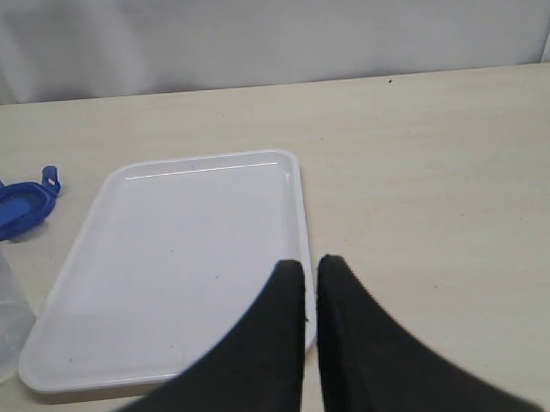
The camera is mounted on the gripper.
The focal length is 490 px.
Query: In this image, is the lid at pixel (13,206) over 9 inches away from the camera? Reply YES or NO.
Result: YES
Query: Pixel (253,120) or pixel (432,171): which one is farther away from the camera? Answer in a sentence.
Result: Of pixel (253,120) and pixel (432,171), the one sitting further away is pixel (253,120).
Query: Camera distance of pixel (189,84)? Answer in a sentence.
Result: The estimated depth of pixel (189,84) from the camera is 27.1 inches.
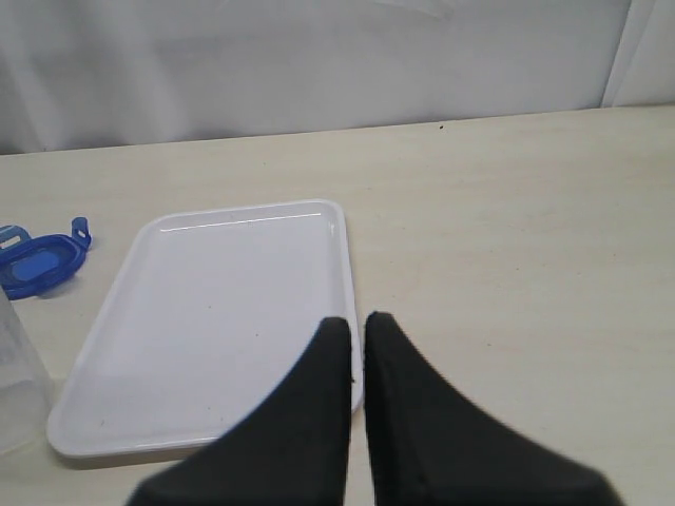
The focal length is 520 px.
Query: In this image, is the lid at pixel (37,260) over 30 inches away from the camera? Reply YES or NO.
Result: NO
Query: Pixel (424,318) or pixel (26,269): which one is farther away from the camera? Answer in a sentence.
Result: Of pixel (424,318) and pixel (26,269), the one sitting further away is pixel (26,269).
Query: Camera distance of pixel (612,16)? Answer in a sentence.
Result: The estimated depth of pixel (612,16) from the camera is 23.0 inches.
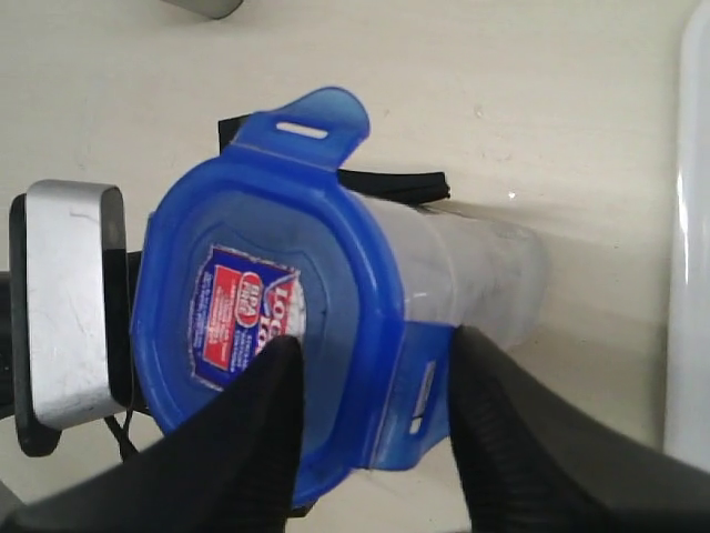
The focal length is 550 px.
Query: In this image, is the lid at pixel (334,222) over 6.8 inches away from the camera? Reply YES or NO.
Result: NO
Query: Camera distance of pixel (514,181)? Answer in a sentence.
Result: The estimated depth of pixel (514,181) from the camera is 11.2 inches.
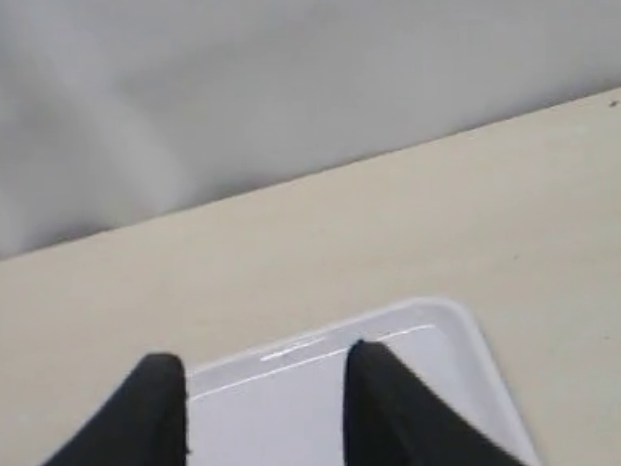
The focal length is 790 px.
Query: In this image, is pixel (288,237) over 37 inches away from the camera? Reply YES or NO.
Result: NO
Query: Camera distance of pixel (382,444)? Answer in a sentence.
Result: The estimated depth of pixel (382,444) from the camera is 3.7 inches.
